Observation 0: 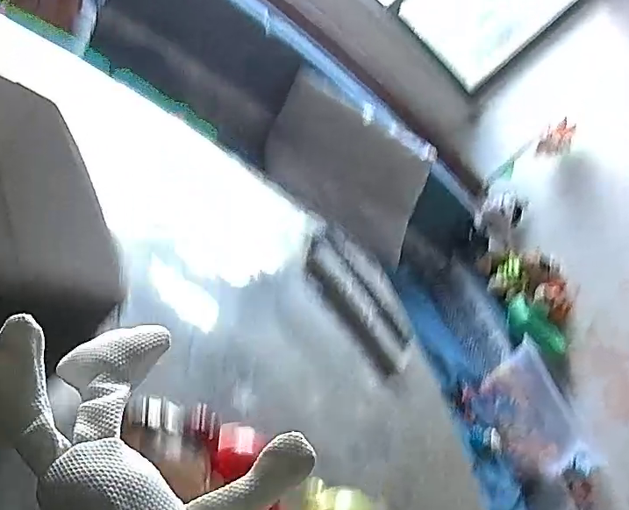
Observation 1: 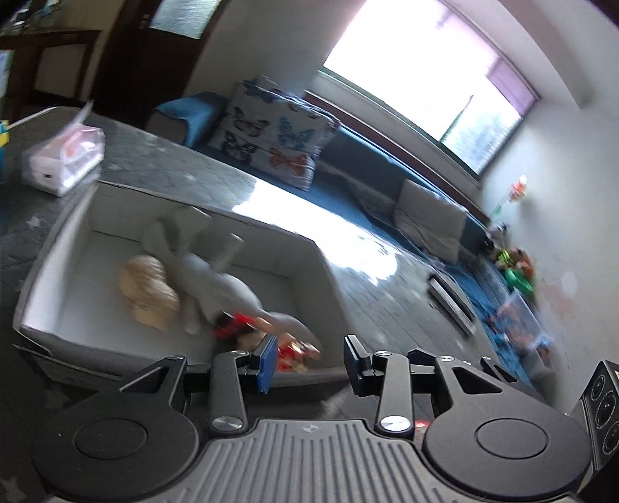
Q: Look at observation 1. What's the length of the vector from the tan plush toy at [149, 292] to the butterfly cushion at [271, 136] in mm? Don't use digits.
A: one thousand four hundred twenty-two millimetres
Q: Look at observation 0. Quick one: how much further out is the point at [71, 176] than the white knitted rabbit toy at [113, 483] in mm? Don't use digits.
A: one hundred ninety-six millimetres
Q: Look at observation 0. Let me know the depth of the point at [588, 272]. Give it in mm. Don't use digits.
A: two thousand three hundred twenty-six millimetres
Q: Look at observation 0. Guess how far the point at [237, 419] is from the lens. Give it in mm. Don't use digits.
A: four hundred two millimetres
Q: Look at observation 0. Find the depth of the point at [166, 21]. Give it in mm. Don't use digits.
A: one thousand eight hundred eighteen millimetres
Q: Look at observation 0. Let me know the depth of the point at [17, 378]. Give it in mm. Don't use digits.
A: one hundred eighty-two millimetres
